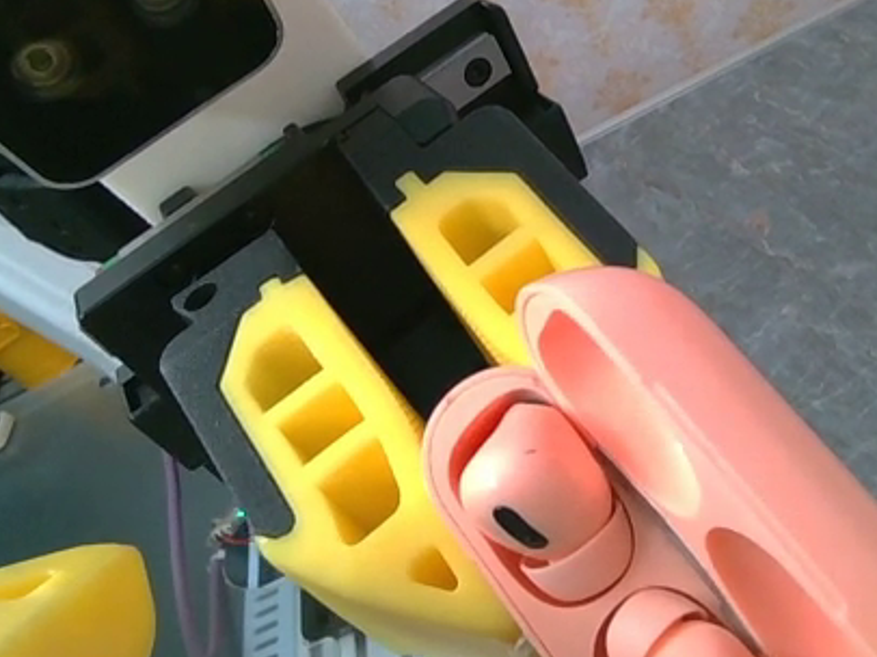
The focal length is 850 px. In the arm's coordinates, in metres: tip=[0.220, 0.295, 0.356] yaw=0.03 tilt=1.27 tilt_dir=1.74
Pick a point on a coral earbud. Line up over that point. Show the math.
Coral earbud: at (536, 491)
Going straight down, the gripper lands at: (521, 585)
Gap right in the picture ~ 0.006 m
Gap up in the picture ~ 0.005 m
Picture right, in the arm's axes = (cos(yaw), sin(yaw)) = (cos(0.03), sin(0.03)) = (1.000, 0.030)
Picture up, in the arm's axes = (-sin(yaw), cos(yaw)) = (-0.030, 1.000)
Move = gap right * picture right + gap up * picture up = 0.006 * (1.000, 0.030) + 0.005 * (-0.030, 1.000) = (0.006, 0.005) m
New position = tip + move = (0.220, 0.295) + (0.006, 0.005) = (0.226, 0.300) m
Distance to move = sqrt(0.006**2 + 0.005**2) = 0.008 m
Lined up before moving (within 0.02 m)? 0.008 < 0.02, so yes
